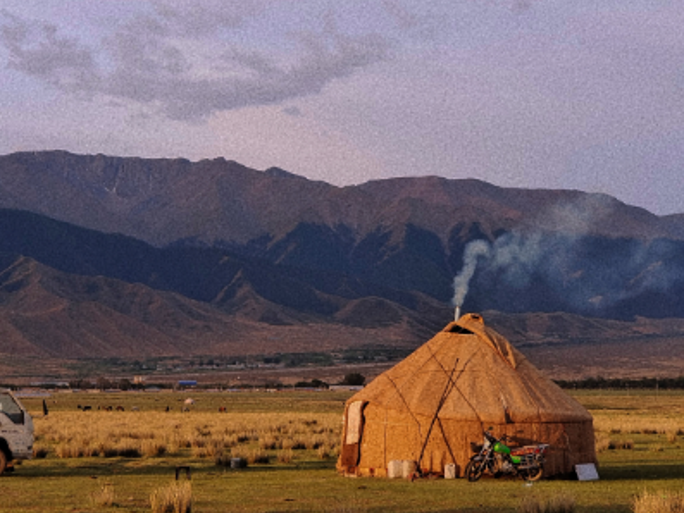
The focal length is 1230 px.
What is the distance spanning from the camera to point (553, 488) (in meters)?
24.6

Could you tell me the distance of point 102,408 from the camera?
68.9 meters

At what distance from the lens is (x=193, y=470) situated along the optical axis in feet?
96.3

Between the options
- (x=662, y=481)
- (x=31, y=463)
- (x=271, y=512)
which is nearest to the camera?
(x=271, y=512)

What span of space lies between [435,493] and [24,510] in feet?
26.1

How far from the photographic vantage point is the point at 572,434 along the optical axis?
27.9 meters

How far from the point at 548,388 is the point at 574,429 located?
5.27 ft

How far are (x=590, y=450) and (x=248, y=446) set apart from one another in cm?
1305

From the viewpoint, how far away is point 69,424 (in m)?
49.3

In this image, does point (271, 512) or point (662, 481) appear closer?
point (271, 512)

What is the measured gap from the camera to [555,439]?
90.6 ft

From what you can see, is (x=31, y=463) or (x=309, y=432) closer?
(x=31, y=463)

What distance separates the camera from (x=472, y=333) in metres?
30.4

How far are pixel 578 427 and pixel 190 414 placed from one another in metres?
36.2

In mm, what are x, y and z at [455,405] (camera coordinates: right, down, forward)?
(2537, 3333, 27621)

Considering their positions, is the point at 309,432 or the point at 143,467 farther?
the point at 309,432

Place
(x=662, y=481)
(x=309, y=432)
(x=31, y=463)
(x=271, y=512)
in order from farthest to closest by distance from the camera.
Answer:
(x=309, y=432) > (x=31, y=463) > (x=662, y=481) > (x=271, y=512)

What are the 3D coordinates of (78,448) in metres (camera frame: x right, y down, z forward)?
(-7.52, 5.49, 34.85)

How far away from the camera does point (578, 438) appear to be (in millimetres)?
28081

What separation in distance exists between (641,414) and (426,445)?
1643 inches

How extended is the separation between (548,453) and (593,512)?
693 cm

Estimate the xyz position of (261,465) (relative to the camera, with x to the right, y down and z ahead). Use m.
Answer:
(-2.06, 5.32, 31.23)

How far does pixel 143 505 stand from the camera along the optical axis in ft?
70.2
